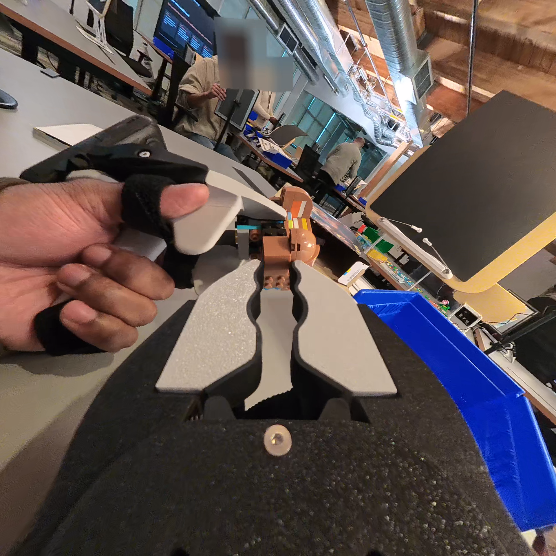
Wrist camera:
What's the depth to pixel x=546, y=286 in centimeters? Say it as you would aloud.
Four hundred nineteen centimetres
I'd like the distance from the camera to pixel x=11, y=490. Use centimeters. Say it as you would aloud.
Ten centimetres
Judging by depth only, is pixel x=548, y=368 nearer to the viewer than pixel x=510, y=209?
No
